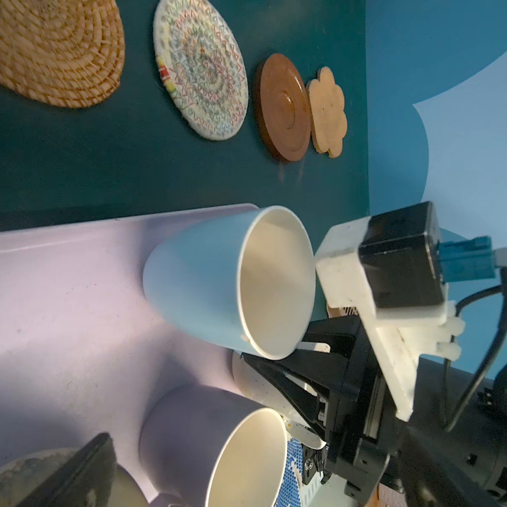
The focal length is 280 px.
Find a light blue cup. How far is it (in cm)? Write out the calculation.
Position in the image: (202, 281)
Endpoints: (219, 218), (242, 351)
Span in pixels = √((242 − 219)² + (351 − 218)²) = 135 px
Actual span ≈ 7.5 cm
Distance from the camera = focal length × actual span / span in pixels = 280 × 7.5 / 135 = 15.6 cm
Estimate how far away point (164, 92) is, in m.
0.22
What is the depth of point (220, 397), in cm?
22.1
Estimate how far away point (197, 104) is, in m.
0.24
